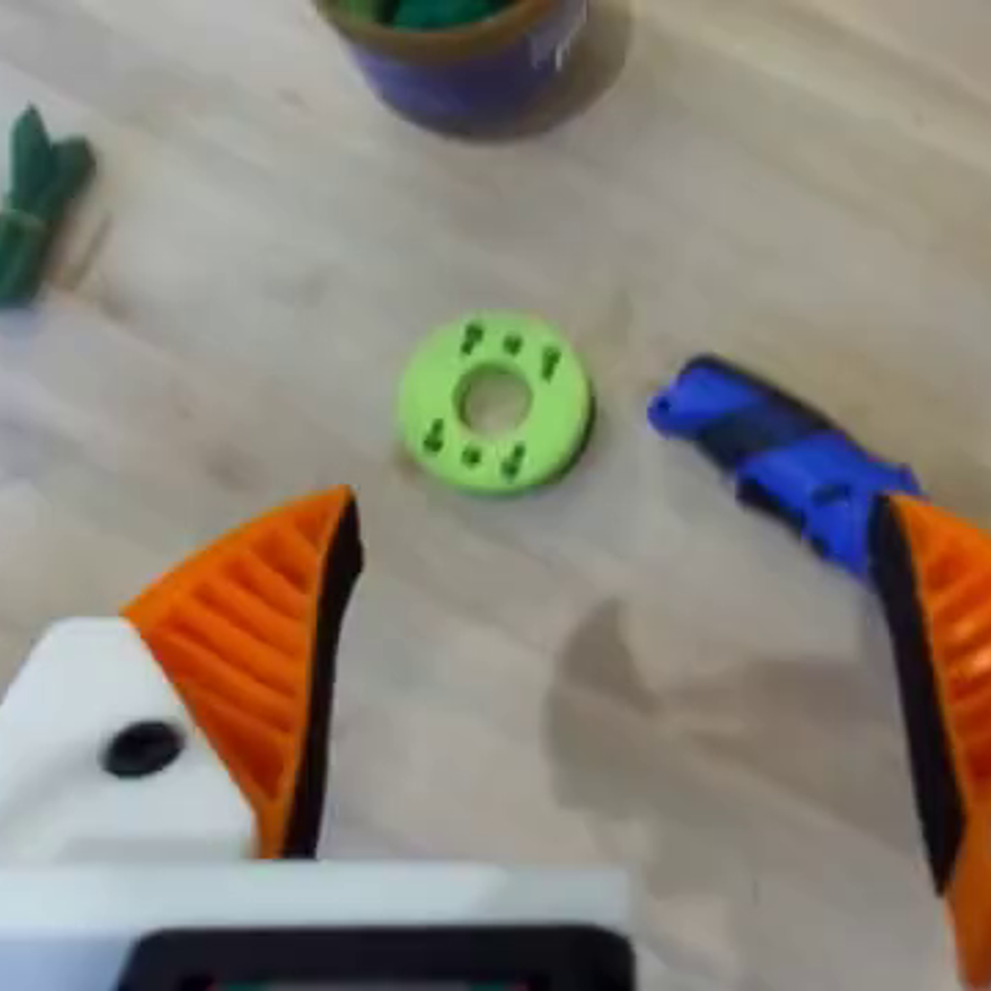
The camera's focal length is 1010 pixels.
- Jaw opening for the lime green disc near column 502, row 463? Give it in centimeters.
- Roughly 8.9 centimeters.
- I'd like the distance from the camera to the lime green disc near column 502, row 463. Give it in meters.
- Somewhere near 0.460 meters.
